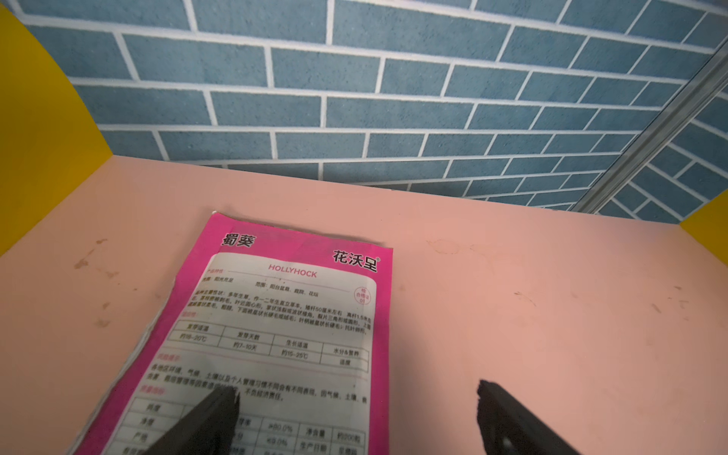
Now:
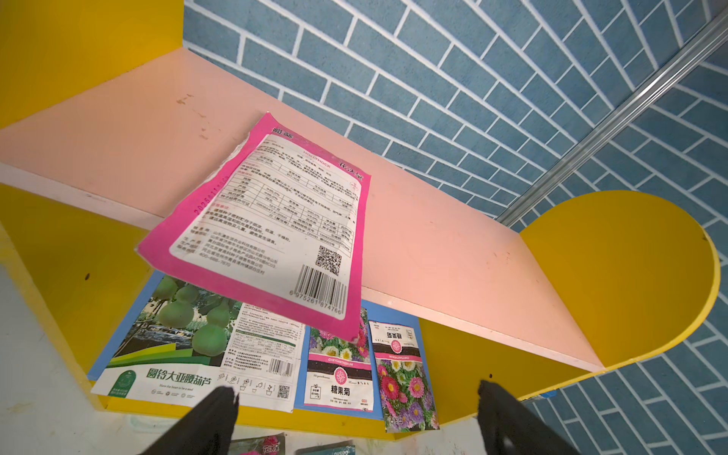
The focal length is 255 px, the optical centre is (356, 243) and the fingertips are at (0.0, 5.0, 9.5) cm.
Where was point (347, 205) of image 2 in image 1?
[349, 358]
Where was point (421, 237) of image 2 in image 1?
[507, 348]
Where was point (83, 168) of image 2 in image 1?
out of view
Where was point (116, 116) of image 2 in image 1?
out of view
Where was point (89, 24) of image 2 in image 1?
out of view
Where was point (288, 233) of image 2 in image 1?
out of view
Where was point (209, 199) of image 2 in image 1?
out of view
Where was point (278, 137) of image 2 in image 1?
[229, 255]
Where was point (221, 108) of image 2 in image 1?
[148, 236]
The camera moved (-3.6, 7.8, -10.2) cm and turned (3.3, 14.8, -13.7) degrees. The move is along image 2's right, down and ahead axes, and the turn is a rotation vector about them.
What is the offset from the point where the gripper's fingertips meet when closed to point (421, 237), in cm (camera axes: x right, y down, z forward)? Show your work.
In image 1: (507, 348)
Lens distortion: small
Corrected for the turn = (507, 348) rotated by (-3.3, -14.8, 13.7) degrees = (404, 378)
Disparity in y = 378 - 237 = 141 px
Pixels from centre = 378 - 243 = 135 px
Depth = (focal length * move down - pixels from centre * move ahead) / disparity = (255 * 7.8 - 135 * (-10.2)) / 141 = (1989 - (-1377)) / 141 = 3366 / 141 = 23.9 cm
Right of the camera = (x - centre x) * depth / focal length = (421 - 356) * 23.9 / 255 = 6.1 cm
Down from the camera = (y - centre y) * depth / focal length = (237 - 243) * 23.9 / 255 = -0.6 cm
From the fingertips = (right, down, depth) - fingertips = (6.1, -0.6, 23.9) - (0.0, 5.0, 9.5) = (6.1, -5.6, 14.4) cm
If I closed now, would that point be between the fingertips? no
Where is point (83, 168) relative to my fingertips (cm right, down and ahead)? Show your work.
In image 1: out of view, so can't triangulate
Estimated depth ≈ 12.2 cm
Right of the camera ≈ -13.0 cm
Down from the camera ≈ -3.4 cm
From the fingertips = (right, down, depth) - fingertips = (-13.0, -3.4, 12.2) - (0.0, 5.0, 9.5) = (-13.0, -8.4, 2.7) cm
If I closed now, would that point be between the fingertips? no
